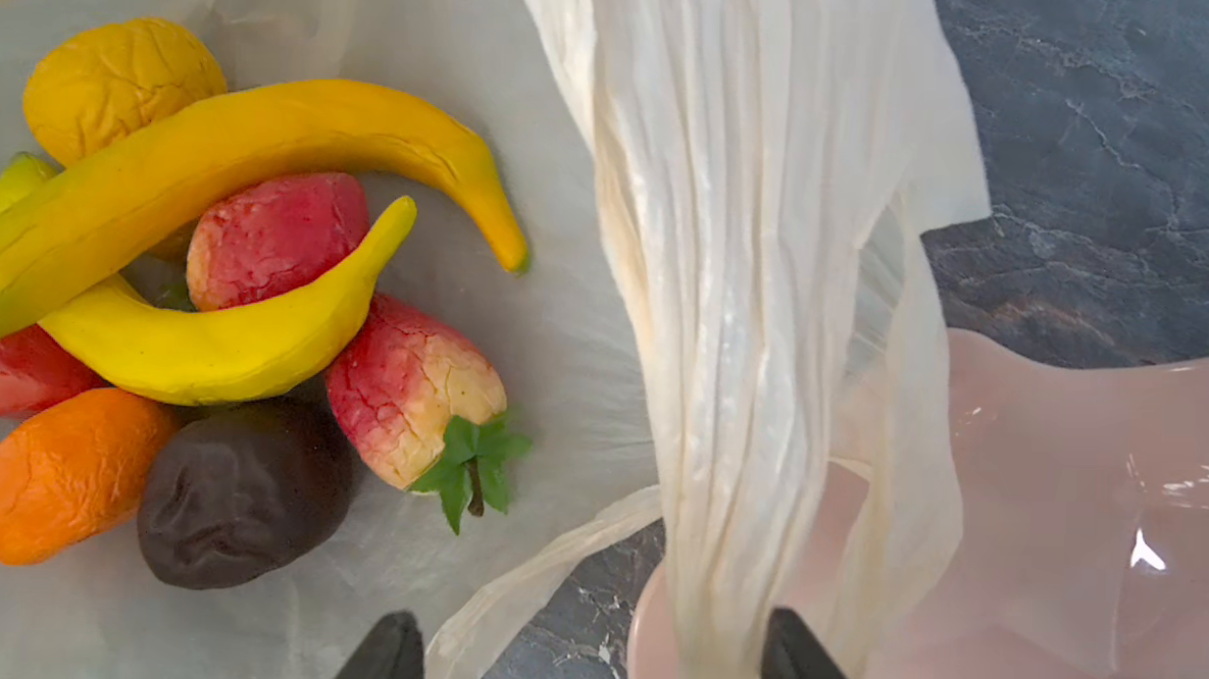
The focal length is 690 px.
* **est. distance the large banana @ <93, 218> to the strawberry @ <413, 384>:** 0.117 m.
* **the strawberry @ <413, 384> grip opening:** 0.065 m.
